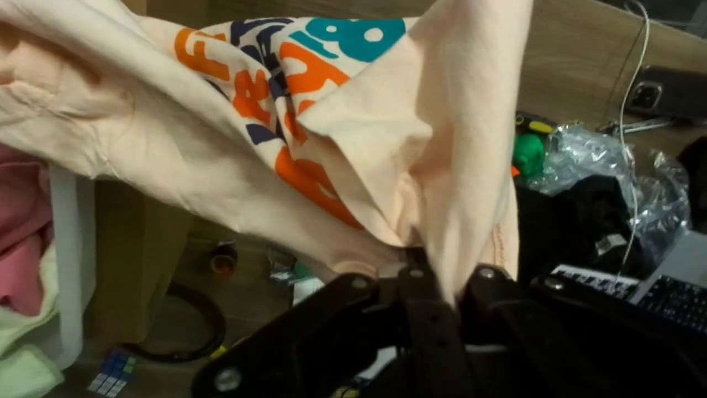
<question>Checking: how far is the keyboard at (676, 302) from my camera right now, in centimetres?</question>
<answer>The distance from the camera to the keyboard at (676, 302) is 76.4 cm.</answer>
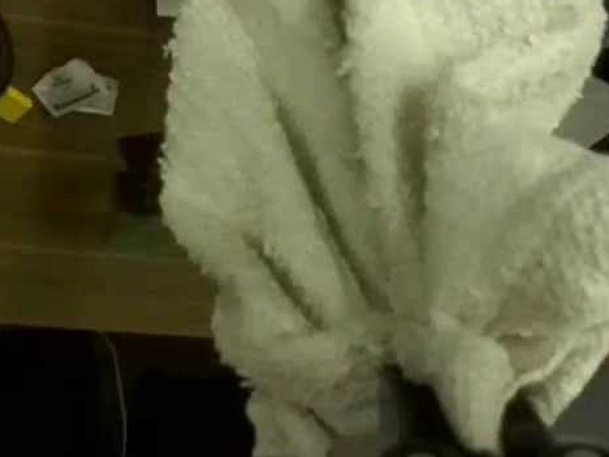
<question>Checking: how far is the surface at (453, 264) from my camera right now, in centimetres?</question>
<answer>The distance from the camera to the surface at (453, 264) is 15.1 cm.</answer>
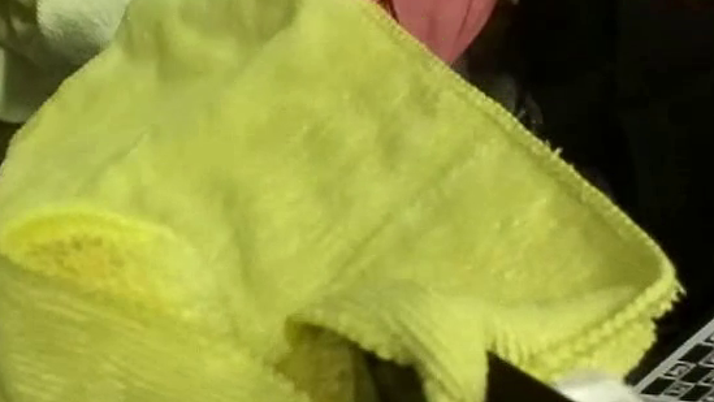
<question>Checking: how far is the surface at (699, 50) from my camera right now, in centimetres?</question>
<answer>The distance from the camera to the surface at (699, 50) is 60.7 cm.</answer>
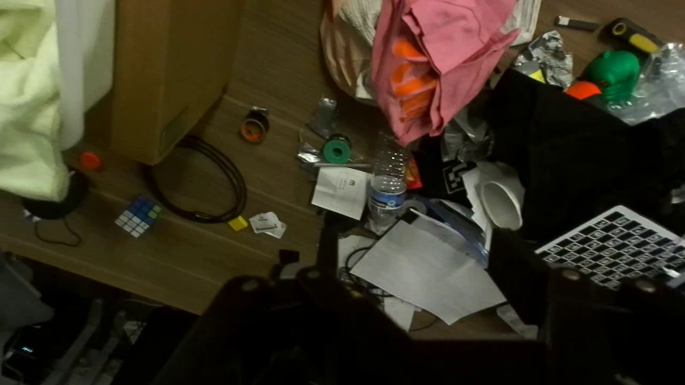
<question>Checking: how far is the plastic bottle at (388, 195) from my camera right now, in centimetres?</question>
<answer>The distance from the camera to the plastic bottle at (388, 195) is 70.0 cm.</answer>
